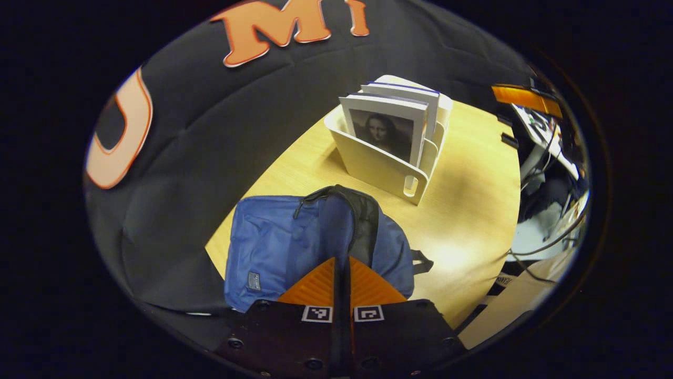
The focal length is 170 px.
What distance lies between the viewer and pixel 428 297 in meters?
0.234

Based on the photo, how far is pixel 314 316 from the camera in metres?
0.058

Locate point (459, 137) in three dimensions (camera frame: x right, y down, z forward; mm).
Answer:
(409, -203, 415)

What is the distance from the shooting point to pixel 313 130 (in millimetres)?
547

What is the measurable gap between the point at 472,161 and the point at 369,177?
32.8 centimetres

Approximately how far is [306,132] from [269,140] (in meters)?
0.154

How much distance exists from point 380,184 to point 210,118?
421mm

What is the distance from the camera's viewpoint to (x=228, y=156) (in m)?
0.353

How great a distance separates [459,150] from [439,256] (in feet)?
1.146

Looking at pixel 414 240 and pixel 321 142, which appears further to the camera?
pixel 321 142

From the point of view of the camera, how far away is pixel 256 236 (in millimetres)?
303

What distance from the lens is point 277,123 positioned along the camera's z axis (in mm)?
432

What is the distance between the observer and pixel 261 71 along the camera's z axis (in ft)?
0.902

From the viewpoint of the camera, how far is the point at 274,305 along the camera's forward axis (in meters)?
0.063

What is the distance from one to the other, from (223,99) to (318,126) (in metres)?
0.355

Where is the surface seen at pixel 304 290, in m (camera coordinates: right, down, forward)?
(-0.020, 0.070, 0.087)

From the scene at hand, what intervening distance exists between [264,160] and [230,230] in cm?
26.1

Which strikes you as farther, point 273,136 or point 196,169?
point 273,136

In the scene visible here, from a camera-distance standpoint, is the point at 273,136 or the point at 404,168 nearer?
the point at 404,168

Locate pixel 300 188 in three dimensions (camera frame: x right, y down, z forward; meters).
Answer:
(-0.093, -0.010, 0.440)

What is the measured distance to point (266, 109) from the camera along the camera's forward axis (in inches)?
14.46
